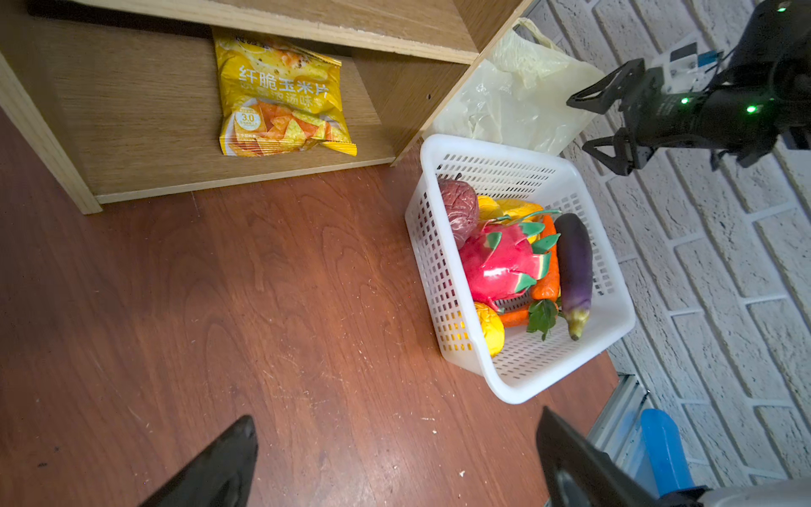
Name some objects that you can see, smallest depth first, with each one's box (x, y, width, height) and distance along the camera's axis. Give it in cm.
1. wooden shelf: [34, 19, 361, 184]; 24.7 cm
2. yellow chip bag: [212, 27, 145, 130]; 29.9 cm
3. white plastic basket: [405, 134, 230, 270]; 31.1 cm
4. yellow lemon: [475, 303, 30, 54]; 31.6 cm
5. red dragon fruit: [459, 222, 92, 89]; 32.9 cm
6. orange carrot: [499, 305, 30, 22]; 40.8 cm
7. orange carrot: [531, 215, 29, 86]; 40.9 cm
8. purple eggplant: [554, 213, 39, 127]; 42.9 cm
9. white plastic bag: [425, 18, 179, 137]; 48.8 cm

